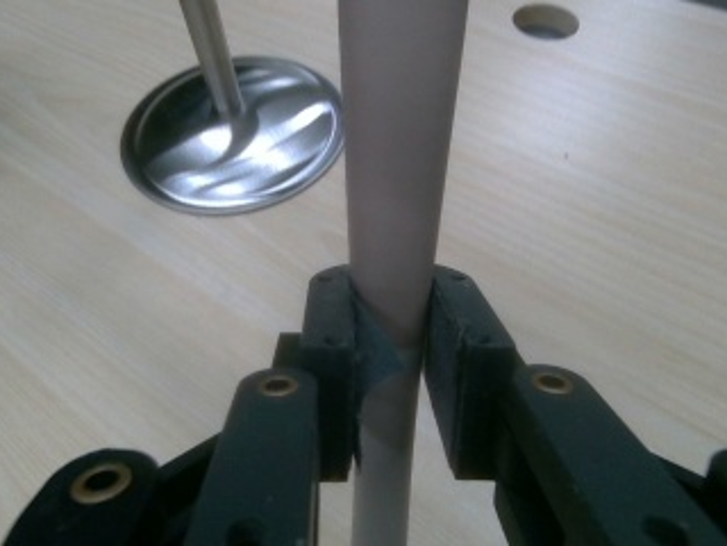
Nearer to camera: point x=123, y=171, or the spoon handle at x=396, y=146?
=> The spoon handle at x=396, y=146.
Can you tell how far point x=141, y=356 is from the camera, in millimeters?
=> 239 mm.
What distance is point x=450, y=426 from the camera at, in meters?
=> 0.08 m.
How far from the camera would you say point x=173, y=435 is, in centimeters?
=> 22 cm.
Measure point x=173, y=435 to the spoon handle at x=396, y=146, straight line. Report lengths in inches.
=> 8 in.
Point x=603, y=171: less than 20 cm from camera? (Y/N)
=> N.
